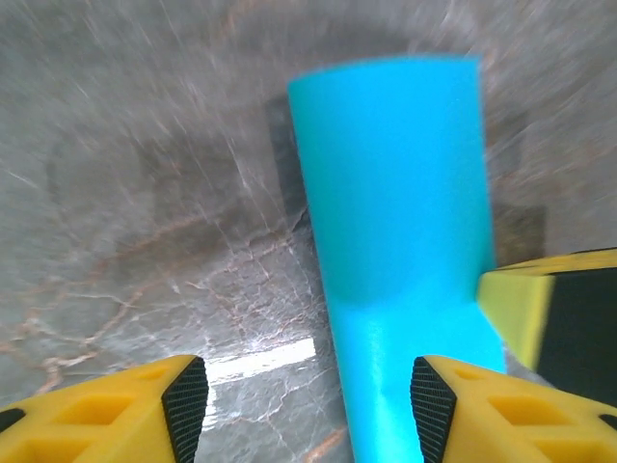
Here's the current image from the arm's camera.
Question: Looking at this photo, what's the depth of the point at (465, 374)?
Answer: Approximately 3.1 inches.

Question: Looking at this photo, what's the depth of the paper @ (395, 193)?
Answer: Approximately 5.1 inches.

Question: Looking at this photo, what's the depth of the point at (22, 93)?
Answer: Approximately 4.3 inches.

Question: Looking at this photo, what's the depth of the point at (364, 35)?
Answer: Approximately 5.3 inches.

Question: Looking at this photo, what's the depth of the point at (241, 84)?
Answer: Approximately 5.0 inches.

